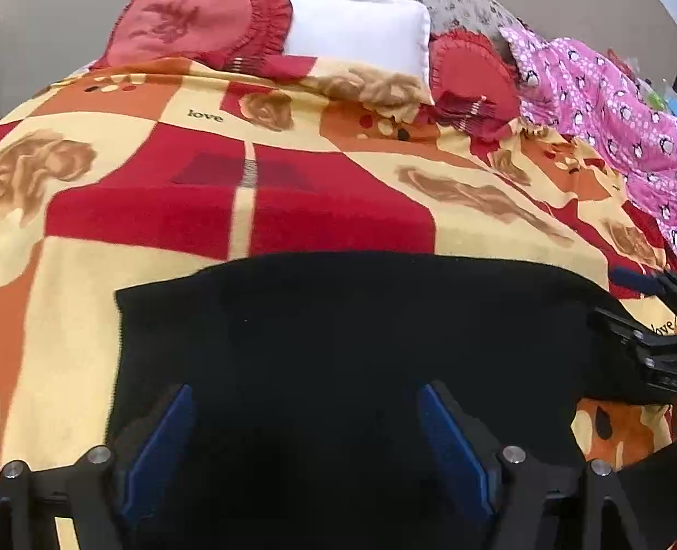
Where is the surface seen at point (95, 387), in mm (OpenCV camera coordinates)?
(-123, 56, 132)

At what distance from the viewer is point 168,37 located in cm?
48.7

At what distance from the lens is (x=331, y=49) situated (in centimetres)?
55.1

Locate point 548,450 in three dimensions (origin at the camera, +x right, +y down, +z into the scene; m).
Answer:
(0.126, 0.099, 0.149)

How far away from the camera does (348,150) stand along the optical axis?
463 millimetres

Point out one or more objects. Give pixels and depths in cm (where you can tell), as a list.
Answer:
- white pillow [356, 29]: 55.7 cm
- pink patterned quilt [636, 122]

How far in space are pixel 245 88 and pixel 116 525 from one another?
2.018ft

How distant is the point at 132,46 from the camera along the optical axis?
0.47 meters

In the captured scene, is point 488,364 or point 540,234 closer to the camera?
point 488,364

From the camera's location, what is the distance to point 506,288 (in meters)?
0.20

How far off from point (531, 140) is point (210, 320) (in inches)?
34.70

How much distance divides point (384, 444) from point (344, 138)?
20.37 inches

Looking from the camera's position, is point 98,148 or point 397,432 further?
point 98,148

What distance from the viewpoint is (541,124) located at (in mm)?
761

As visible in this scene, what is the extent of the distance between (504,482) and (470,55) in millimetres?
864

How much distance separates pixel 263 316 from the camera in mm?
161

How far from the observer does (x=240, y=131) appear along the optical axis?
43.2cm

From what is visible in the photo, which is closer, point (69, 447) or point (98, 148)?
point (69, 447)
